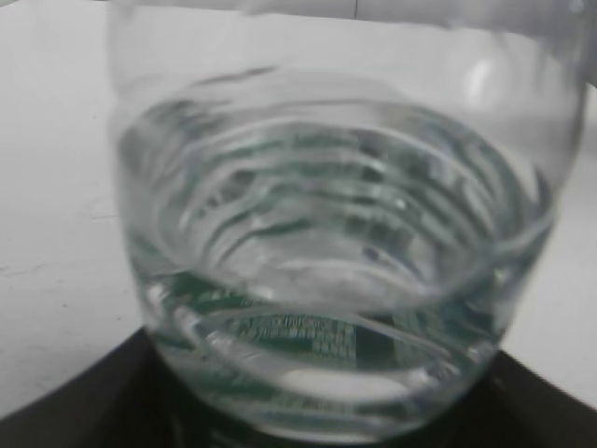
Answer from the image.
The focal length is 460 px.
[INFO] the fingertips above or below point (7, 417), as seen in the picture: Above
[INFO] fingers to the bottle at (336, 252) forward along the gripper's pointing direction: 2.9 inches
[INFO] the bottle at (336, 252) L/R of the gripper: Right
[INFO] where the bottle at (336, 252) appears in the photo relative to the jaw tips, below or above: Above
